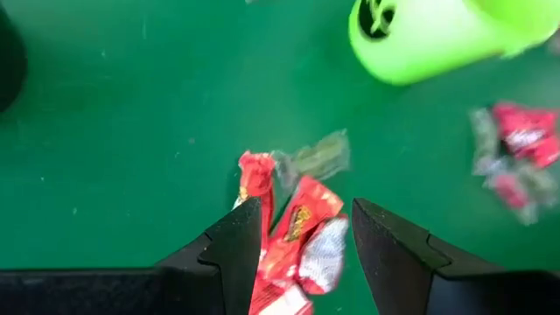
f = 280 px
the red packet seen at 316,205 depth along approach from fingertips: 0.10m
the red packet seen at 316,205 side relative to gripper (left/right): right
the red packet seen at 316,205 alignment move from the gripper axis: right 0.02m, down 0.06m
